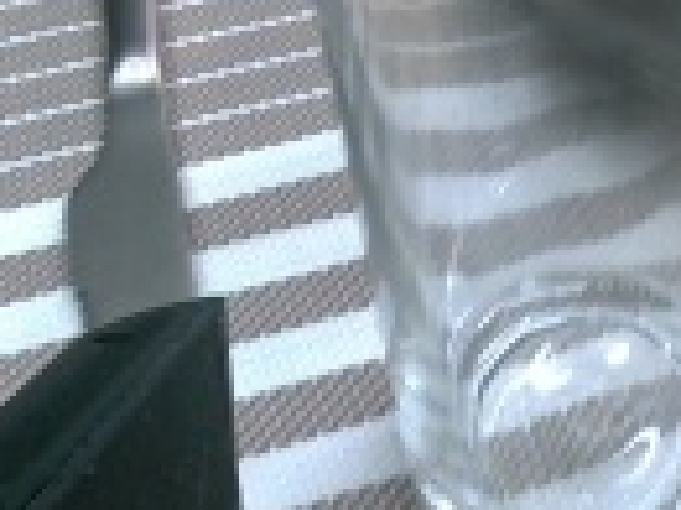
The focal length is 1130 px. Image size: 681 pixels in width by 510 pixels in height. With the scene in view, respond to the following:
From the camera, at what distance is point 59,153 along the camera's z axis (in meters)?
0.232

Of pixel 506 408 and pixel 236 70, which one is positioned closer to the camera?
pixel 506 408

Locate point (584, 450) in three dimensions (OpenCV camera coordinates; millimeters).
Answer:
(30, 24, 136)

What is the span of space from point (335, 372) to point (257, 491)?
25mm

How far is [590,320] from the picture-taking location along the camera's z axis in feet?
0.388

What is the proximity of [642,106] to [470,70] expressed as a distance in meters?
0.015

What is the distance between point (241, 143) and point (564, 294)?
0.400 ft

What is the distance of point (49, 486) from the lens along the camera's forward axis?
0.242 ft

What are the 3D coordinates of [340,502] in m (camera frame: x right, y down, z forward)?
(0.000, 0.038, 0.175)

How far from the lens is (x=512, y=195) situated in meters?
0.109

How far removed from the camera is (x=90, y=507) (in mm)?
77

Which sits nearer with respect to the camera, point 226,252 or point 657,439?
point 657,439

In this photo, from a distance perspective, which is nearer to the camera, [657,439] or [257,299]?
[657,439]

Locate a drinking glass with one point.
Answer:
(626,158)

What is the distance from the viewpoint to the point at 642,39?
9.2cm

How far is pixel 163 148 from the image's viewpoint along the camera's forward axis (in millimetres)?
224

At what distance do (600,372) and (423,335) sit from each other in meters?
0.022

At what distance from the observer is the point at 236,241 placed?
0.212m
